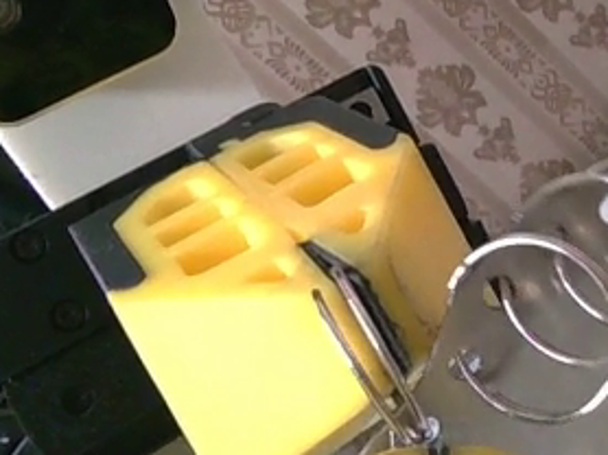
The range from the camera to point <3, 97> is 6.5in.
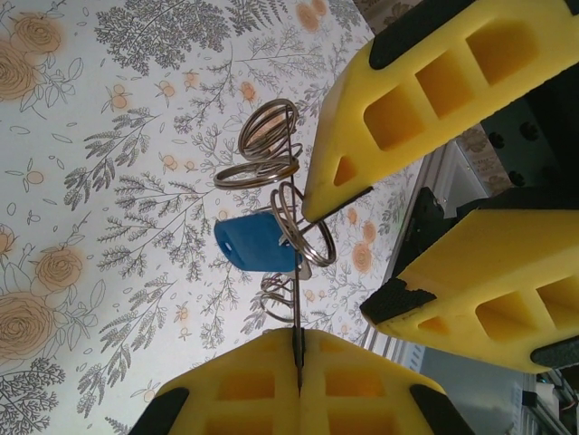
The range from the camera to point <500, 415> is 25.7in.
